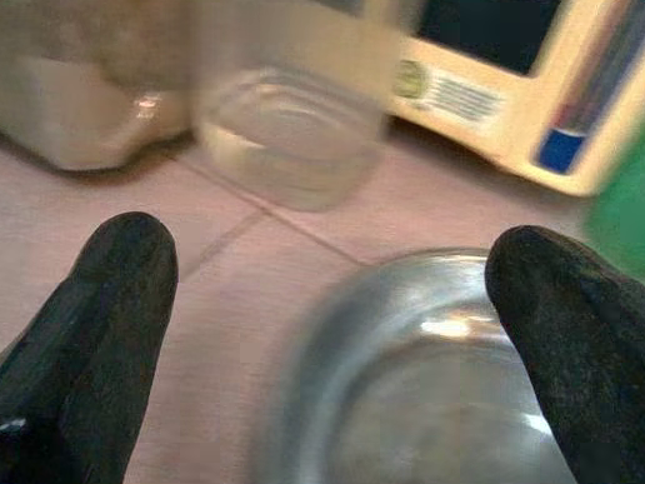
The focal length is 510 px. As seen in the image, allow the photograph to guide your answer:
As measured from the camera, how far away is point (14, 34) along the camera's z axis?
6.94 inches

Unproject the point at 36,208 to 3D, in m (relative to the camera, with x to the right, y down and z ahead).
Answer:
(-0.119, -0.014, 0.203)

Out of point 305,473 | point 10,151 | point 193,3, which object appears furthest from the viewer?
point 10,151

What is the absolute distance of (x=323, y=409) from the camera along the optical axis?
163 millimetres

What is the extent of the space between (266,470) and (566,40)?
195mm

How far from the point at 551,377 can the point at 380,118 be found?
0.18 meters

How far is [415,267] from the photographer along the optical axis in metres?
0.20

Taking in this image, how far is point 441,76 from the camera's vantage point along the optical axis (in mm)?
238

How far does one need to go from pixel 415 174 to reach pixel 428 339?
0.11m

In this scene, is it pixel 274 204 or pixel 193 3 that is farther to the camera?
pixel 274 204

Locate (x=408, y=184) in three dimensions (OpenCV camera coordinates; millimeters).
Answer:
(44, -29, 258)

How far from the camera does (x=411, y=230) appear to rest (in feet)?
0.76

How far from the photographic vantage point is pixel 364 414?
0.16 metres

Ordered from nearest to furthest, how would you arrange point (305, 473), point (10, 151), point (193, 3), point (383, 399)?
point (305, 473), point (383, 399), point (193, 3), point (10, 151)

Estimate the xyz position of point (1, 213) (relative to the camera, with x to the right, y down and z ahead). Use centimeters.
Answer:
(-13.0, -1.2, 19.8)

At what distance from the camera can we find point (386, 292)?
0.19 m

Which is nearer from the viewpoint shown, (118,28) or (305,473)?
(305,473)

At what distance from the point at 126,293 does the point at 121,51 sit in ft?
0.48

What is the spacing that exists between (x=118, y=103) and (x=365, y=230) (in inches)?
4.65

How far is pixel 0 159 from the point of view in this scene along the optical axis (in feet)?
0.72

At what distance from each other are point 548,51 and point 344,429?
170mm

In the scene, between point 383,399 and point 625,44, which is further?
point 625,44

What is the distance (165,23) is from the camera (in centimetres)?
19.0
